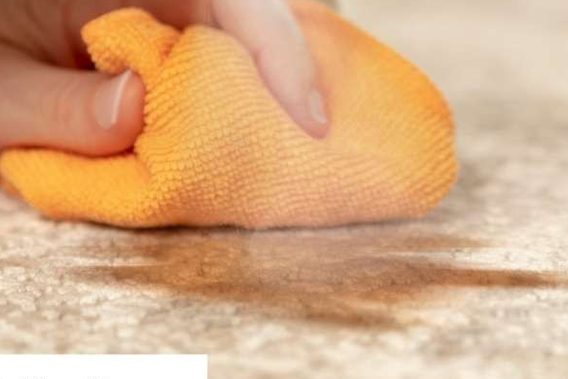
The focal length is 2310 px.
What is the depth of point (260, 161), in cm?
75.7
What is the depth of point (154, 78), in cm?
76.8
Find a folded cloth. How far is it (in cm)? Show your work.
Pixel: (249, 133)
Edge pixels: (0, 155), (452, 127)
Span in pixels = sqrt((452 - 0)^2 + (155 - 127)^2) = 453 px
Physical span ≈ 15.1 cm
Depth = focal length * physical span / span in pixels = 2310 * 15.1 / 453 = 77.0 cm
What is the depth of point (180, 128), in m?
0.76
